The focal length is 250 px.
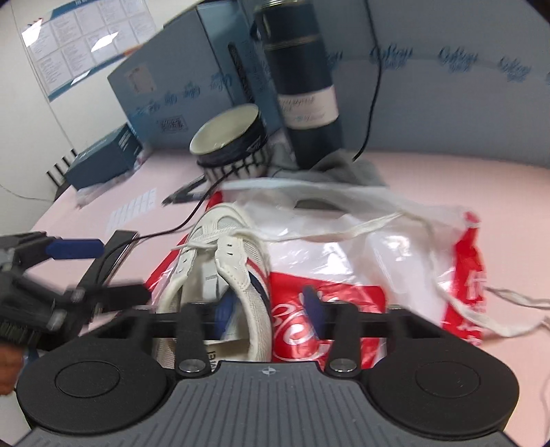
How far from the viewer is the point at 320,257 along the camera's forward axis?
0.233 m

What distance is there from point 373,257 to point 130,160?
24.46 inches

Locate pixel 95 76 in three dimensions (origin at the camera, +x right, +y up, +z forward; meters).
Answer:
(-1.387, 1.240, 1.445)

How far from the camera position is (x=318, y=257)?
234 millimetres

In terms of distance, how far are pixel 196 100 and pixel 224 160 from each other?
21.1cm

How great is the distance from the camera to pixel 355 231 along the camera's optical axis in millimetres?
220

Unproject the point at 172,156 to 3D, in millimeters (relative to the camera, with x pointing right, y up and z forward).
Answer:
(-229, 177, 577)

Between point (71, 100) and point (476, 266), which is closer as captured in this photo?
point (476, 266)

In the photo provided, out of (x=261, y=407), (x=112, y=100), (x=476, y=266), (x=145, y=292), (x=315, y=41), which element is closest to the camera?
(x=261, y=407)

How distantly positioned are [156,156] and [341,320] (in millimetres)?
678

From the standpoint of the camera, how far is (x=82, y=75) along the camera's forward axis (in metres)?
1.349

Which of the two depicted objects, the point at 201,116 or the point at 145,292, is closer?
the point at 145,292

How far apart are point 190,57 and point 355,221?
0.381 m

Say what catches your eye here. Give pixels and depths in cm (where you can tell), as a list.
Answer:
- bowl (229, 138)
- red-and-white plastic bag (344, 261): 21.9 cm
- pink table (447, 179): 25.9 cm

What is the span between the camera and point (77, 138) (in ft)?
4.914

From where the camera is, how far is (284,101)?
25.9cm

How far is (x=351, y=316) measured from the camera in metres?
0.084

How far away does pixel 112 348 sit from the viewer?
0.186 feet
